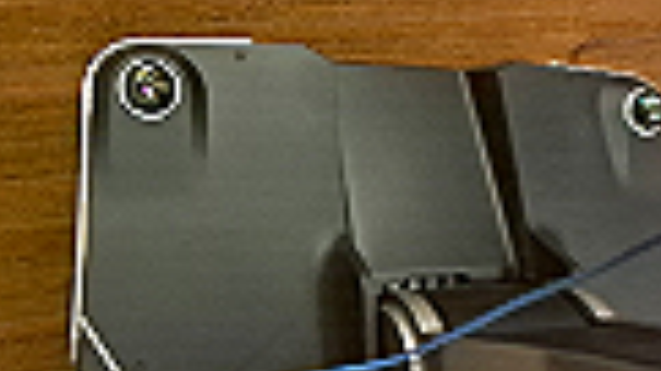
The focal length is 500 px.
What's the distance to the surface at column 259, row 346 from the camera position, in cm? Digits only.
38.9
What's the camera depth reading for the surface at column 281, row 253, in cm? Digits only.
41.7
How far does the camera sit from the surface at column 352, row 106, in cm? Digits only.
51.8
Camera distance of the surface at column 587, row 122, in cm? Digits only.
57.3
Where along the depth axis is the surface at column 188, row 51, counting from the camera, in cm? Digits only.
44.1
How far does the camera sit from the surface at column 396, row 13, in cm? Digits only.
78.0
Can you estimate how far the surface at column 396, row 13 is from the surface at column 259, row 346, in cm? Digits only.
57.5
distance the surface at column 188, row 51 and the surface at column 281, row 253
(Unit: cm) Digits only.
19.9
